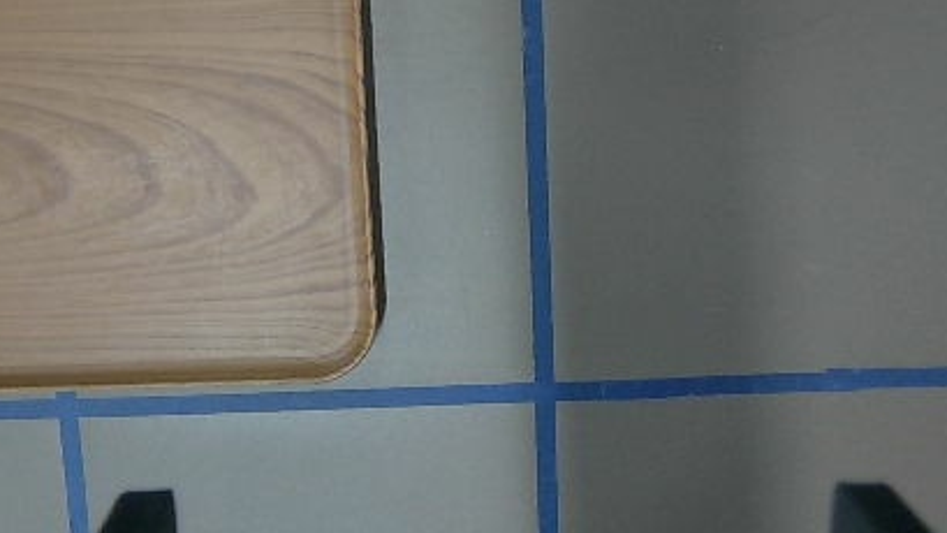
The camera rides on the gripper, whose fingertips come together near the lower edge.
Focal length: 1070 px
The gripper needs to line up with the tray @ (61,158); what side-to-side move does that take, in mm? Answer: Best guess: 189 millimetres left.
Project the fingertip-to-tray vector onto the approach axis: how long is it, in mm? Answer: Still 371 millimetres.
